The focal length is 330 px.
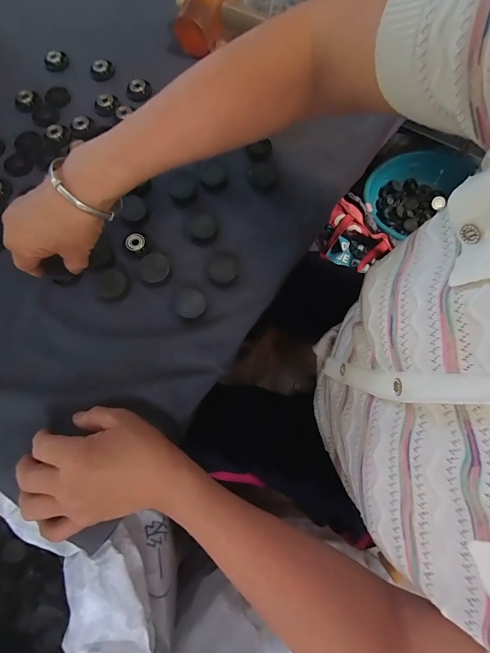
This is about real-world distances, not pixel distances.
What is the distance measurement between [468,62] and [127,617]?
543 millimetres

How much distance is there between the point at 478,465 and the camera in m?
0.174

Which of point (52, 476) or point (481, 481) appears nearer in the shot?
point (481, 481)

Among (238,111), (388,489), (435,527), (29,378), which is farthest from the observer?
(29,378)

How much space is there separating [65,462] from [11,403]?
110 mm

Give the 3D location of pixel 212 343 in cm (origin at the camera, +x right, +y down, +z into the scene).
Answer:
(-3.4, 1.8, 34.3)

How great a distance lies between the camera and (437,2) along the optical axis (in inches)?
6.86

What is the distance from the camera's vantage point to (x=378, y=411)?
0.852 ft

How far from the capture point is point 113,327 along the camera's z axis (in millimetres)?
345

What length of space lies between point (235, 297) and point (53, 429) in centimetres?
22.0

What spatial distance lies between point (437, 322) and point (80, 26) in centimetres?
79.8

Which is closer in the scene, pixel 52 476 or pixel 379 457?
pixel 379 457

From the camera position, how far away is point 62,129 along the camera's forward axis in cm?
42.2

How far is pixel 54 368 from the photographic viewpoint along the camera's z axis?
33.5 centimetres

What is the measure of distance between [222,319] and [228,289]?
3.3 centimetres

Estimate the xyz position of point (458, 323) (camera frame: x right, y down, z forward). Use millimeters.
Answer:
(123, -2, 190)

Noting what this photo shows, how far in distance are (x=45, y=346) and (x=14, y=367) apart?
1.38 inches

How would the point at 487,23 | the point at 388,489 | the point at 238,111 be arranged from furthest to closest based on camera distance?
the point at 238,111 > the point at 388,489 > the point at 487,23

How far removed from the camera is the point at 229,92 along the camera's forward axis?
25.7 cm

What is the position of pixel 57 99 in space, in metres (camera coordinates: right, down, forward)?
(-0.253, -0.306, 0.444)

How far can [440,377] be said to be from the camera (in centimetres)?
19.7

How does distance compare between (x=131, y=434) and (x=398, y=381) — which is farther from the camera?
(x=131, y=434)

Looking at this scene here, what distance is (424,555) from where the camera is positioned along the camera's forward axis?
0.644 feet
